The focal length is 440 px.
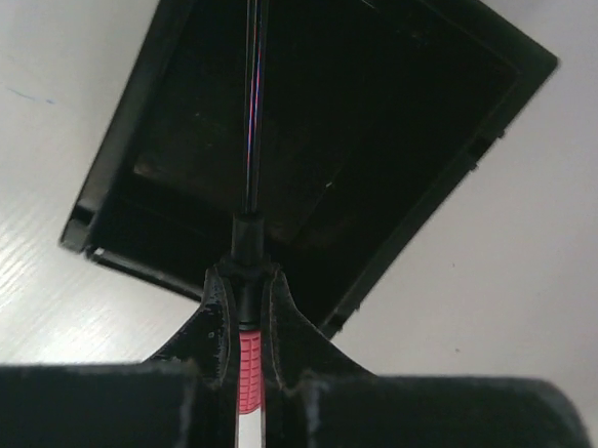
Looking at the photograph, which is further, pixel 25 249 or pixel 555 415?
pixel 25 249

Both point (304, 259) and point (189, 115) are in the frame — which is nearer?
point (189, 115)

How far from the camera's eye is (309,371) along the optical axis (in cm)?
7.2

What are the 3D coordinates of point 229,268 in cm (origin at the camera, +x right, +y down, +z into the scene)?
(-2.1, 1.3, 13.0)

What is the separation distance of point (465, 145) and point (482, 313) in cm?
18.8

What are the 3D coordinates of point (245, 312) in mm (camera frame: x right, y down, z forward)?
(-13, 21, 107)

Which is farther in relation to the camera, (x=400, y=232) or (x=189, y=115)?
(x=189, y=115)

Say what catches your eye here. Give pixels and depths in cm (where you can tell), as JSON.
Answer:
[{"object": "screwdriver", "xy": [250, 368]}, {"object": "bin", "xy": [127, 134], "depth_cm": 14.9}]

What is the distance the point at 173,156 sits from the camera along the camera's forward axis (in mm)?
223

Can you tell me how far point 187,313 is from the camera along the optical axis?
0.910 feet

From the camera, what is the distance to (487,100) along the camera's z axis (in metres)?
0.158

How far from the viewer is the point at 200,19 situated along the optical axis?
7.60 inches

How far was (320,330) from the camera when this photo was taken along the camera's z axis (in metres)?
0.191

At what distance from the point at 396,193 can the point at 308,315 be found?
0.069 meters

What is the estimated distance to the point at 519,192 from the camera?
0.866ft

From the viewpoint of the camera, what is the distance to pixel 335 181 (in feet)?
0.788
